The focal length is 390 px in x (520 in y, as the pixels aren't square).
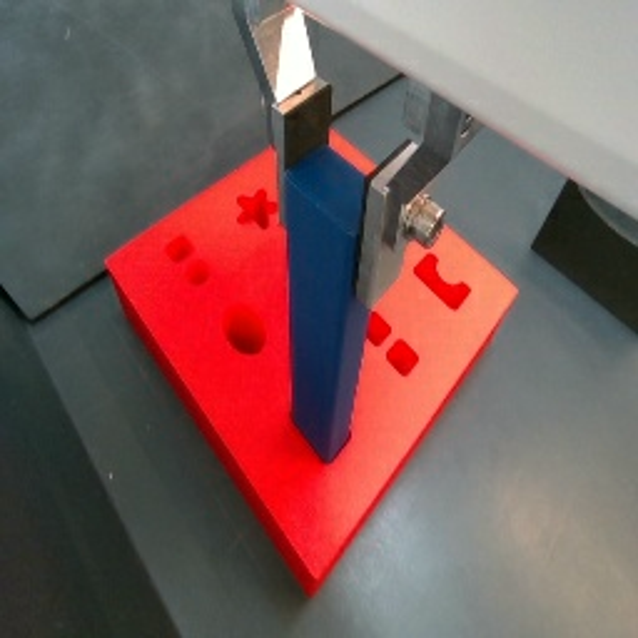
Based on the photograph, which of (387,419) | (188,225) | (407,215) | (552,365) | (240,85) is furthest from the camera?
(240,85)

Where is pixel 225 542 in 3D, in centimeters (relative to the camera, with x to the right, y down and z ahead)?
(-5.6, 10.8, 25.4)

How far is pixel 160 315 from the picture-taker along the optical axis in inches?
10.76

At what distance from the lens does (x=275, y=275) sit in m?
0.297

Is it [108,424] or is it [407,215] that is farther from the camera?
[108,424]

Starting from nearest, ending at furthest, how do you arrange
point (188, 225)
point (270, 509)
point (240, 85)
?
point (270, 509), point (188, 225), point (240, 85)

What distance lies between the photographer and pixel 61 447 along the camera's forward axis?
0.247 metres

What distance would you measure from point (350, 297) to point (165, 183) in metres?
0.288

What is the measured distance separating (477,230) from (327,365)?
303 mm

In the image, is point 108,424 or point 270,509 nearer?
point 270,509

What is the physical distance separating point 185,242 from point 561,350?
13.08 inches

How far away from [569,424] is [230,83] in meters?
0.390

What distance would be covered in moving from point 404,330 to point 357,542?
0.114m

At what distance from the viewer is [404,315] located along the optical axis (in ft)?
0.945

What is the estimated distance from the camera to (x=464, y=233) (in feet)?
1.330

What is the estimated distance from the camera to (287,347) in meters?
0.268

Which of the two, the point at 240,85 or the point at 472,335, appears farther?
the point at 240,85

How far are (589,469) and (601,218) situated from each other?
0.169 meters

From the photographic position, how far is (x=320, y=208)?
0.418 ft

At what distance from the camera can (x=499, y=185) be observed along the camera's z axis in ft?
1.464

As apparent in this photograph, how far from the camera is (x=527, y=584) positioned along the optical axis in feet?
0.836

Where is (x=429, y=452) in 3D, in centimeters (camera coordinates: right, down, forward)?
(8.9, 7.4, 29.3)

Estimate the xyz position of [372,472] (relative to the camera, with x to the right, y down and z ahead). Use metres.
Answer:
(0.036, 0.067, 0.232)
